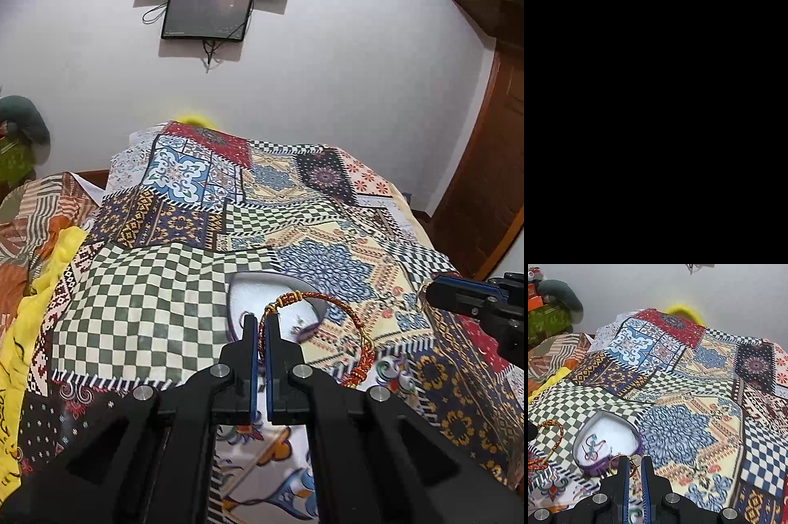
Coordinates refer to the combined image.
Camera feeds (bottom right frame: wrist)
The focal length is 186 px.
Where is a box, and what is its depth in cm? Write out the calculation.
Location: (607, 443)
Edge pixels: (573, 456), (631, 424)
Size in pixels = √((631 − 573)² + (456 − 424)²) = 66 px
Actual size ≈ 10.1 cm
Depth = focal length × actual size / size in pixels = 186 × 10.1 / 66 = 28.5 cm
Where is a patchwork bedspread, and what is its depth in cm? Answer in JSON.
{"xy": [697, 410], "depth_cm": 31.4}
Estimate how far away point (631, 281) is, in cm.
113.8
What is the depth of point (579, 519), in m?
0.07
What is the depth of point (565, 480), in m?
0.26
